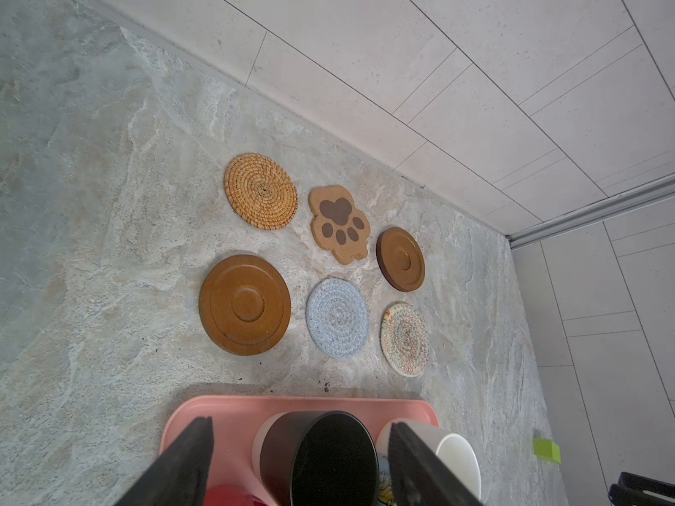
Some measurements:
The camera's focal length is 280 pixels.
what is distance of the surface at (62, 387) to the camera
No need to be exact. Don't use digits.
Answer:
Twenty centimetres.
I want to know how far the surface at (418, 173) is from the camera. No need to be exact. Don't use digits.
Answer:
Sixty-five centimetres.
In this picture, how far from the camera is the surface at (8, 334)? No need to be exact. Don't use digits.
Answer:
Nineteen centimetres.
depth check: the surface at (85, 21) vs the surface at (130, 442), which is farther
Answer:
The surface at (85, 21).
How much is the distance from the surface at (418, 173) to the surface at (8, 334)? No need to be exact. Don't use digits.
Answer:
Sixty-seven centimetres.
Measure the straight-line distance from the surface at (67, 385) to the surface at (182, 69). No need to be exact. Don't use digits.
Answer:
Thirty-eight centimetres.
